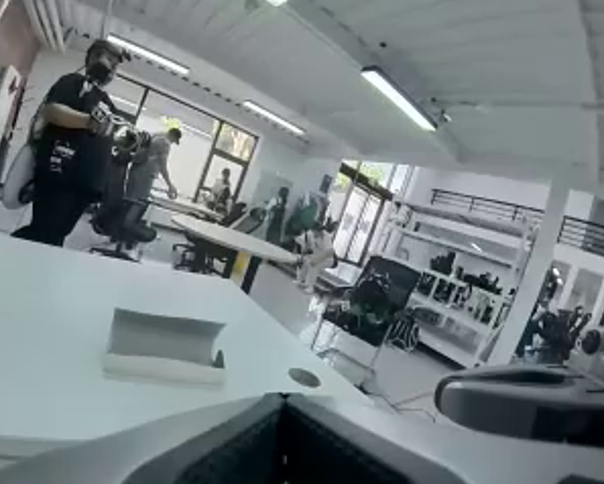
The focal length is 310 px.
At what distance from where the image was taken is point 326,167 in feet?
17.475

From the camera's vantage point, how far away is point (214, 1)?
263.9 cm

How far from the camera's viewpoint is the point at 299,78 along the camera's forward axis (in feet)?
12.828

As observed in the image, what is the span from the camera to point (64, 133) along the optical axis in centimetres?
134.3

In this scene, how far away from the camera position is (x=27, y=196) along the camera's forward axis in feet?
4.578

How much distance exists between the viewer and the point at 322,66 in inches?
134.57

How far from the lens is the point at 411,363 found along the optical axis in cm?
329.8

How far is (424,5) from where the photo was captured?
199.4cm

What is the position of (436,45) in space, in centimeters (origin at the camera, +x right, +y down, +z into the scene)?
(123.0, -176.5, 241.5)

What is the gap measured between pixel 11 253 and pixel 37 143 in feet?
4.427

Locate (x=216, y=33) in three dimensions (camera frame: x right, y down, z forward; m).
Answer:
(-1.011, -2.581, 3.279)

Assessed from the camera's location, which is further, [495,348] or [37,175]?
[495,348]

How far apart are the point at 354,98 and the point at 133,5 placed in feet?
10.203

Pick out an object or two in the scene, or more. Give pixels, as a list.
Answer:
- glasses case (165, 344)

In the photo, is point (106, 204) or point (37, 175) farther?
point (106, 204)

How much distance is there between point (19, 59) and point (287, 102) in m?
4.054

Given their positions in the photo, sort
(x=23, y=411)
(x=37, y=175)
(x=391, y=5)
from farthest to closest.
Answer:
(x=391, y=5)
(x=37, y=175)
(x=23, y=411)

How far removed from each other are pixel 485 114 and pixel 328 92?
6.707 ft
